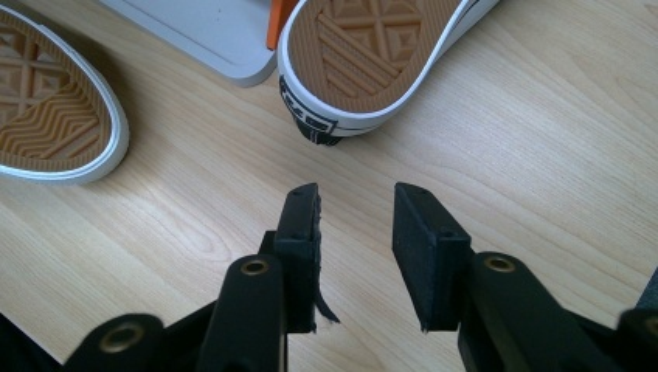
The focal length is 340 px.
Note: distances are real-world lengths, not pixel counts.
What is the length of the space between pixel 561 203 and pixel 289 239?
20.1 centimetres

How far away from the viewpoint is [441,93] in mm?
224

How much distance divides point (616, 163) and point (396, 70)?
0.525 feet

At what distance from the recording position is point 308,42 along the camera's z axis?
0.500 ft

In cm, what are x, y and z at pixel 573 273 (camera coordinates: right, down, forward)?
(14.6, 5.3, 20.0)

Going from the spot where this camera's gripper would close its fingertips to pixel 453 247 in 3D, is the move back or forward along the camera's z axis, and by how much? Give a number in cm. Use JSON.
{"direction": "back", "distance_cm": 4.0}

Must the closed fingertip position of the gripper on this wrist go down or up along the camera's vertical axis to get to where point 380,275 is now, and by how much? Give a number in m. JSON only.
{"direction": "down", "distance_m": 0.049}

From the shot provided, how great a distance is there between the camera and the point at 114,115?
21.1 centimetres

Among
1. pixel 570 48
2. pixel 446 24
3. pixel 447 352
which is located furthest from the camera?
pixel 570 48

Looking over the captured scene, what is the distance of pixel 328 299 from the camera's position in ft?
0.69

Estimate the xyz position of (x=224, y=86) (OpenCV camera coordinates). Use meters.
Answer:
(-0.074, -0.071, 0.238)

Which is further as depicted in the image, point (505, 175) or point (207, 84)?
point (207, 84)

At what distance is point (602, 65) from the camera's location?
21.7cm

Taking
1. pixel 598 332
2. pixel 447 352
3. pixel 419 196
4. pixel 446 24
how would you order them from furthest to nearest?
pixel 447 352, pixel 446 24, pixel 419 196, pixel 598 332

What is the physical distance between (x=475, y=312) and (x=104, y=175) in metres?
0.25

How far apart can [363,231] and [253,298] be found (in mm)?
158

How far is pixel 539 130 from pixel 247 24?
0.21 metres

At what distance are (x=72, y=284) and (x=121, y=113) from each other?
0.12m

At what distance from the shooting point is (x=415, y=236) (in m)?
0.08

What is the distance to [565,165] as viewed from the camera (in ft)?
0.69

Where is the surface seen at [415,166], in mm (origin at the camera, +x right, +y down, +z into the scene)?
(56, -12, 218)

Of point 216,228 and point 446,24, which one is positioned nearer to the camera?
point 446,24

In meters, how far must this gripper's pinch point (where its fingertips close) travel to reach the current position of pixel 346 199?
0.11

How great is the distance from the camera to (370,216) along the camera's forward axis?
0.22m

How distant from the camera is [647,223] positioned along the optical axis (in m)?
0.20

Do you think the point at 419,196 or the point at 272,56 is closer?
the point at 419,196

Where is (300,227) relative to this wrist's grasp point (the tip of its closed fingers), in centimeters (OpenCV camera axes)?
(-1.6, 0.3, -3.2)
